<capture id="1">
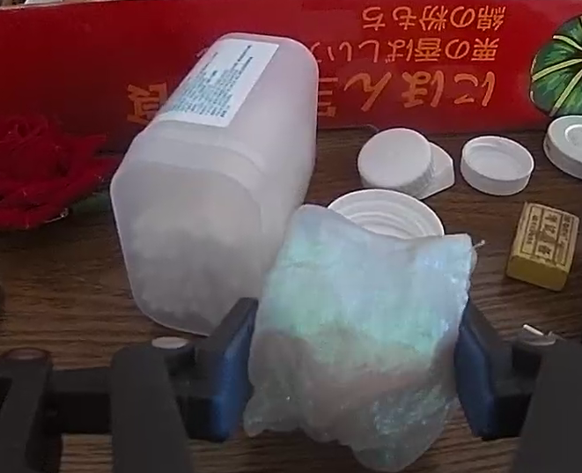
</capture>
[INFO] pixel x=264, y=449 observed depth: 0.174 m
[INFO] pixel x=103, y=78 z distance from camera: 0.241 m
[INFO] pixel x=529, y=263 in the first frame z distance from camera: 0.211 m
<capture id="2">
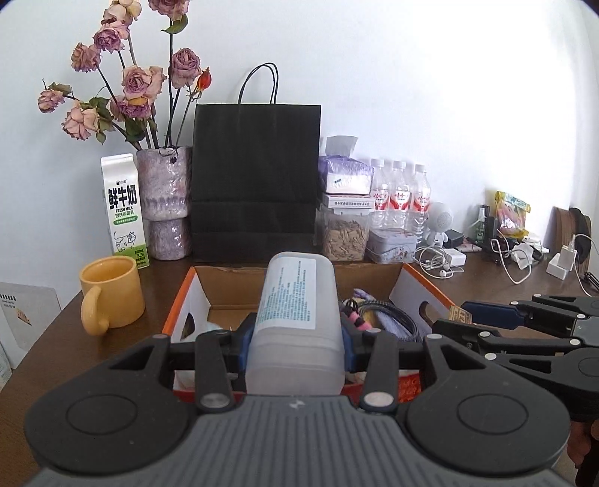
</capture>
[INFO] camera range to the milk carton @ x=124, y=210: 0.454 m
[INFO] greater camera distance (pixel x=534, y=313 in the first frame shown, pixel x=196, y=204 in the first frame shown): pixel x=534, y=313 in the first frame shown
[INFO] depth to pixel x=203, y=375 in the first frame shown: 0.107 m
